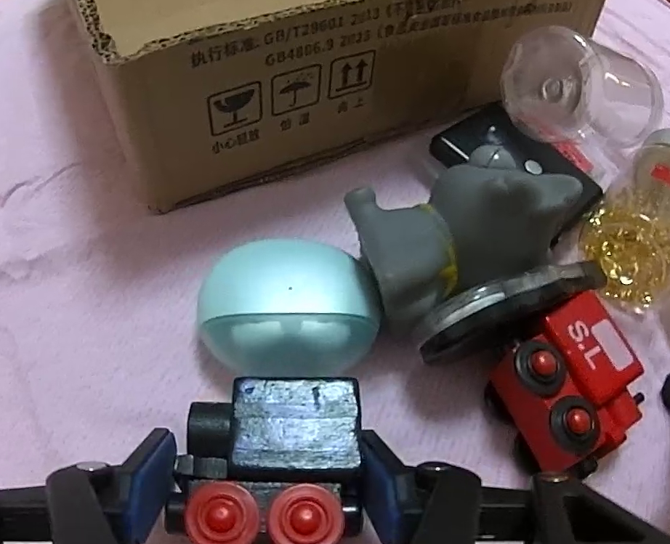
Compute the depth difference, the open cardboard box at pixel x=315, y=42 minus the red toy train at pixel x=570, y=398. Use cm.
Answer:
2.5 cm.
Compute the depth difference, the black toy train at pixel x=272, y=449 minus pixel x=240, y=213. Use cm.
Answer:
-8.1 cm.
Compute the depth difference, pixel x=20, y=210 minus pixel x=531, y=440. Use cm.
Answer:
4.2 cm.
